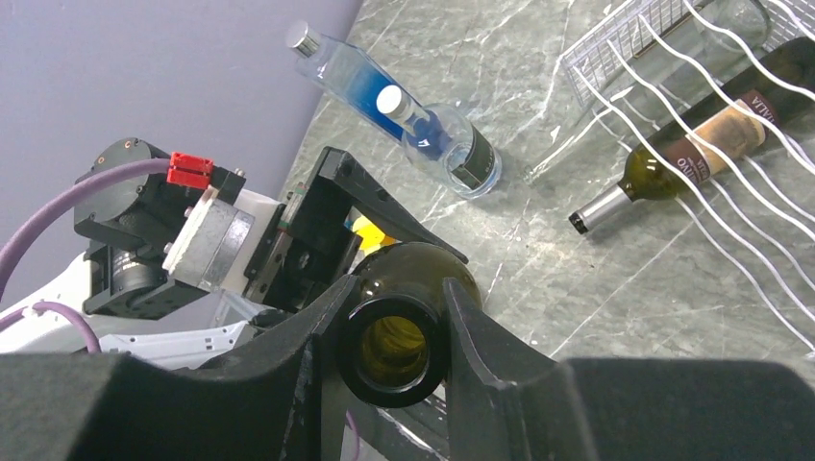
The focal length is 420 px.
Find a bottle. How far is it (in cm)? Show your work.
Pixel: (448, 149)
Opposite edges: (417, 166), (457, 111)
Size in the image = √((457 − 417)² + (166 − 111)²) = 68 px
True size ≈ 8.7 cm
Distance from the camera = focal length × true size ÷ size in the image = 420 × 8.7 ÷ 68 = 53.7 cm
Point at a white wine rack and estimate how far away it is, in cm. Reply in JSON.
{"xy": [635, 26], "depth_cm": 46.1}
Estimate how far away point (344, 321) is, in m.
0.102
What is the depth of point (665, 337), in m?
0.478
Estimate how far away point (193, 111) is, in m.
0.724
